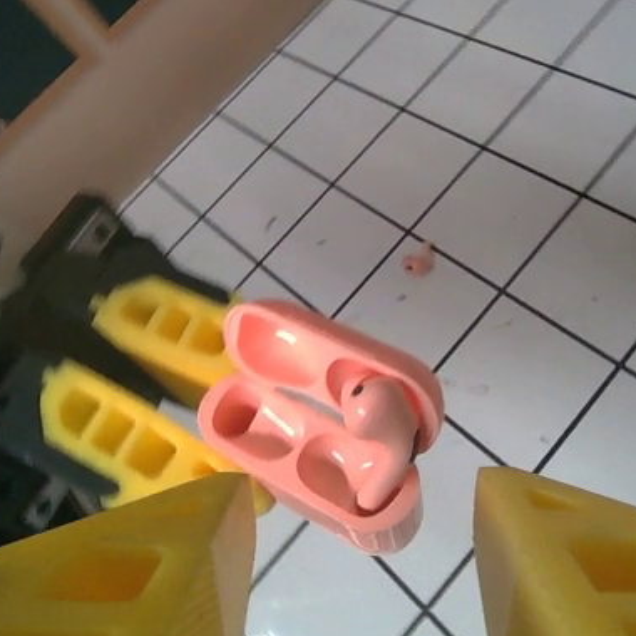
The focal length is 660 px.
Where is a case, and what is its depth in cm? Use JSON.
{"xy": [292, 462], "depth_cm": 15.3}
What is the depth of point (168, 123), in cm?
76.7
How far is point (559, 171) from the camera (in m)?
0.529
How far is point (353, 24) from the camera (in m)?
0.725
